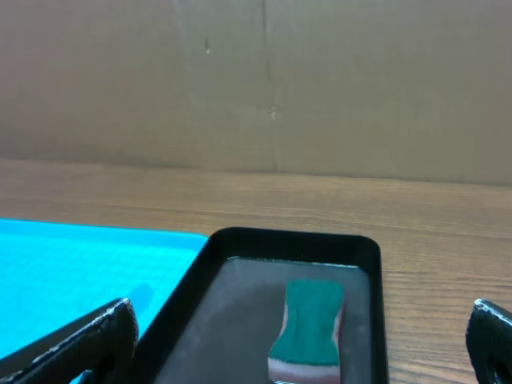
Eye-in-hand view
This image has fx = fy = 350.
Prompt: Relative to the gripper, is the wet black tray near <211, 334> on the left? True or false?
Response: true

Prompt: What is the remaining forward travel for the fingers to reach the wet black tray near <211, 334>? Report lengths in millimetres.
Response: 157 millimetres

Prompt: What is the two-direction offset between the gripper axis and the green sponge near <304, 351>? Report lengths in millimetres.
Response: 3 millimetres right / 150 millimetres down

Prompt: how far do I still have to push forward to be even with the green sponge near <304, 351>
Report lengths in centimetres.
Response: 11.7 centimetres

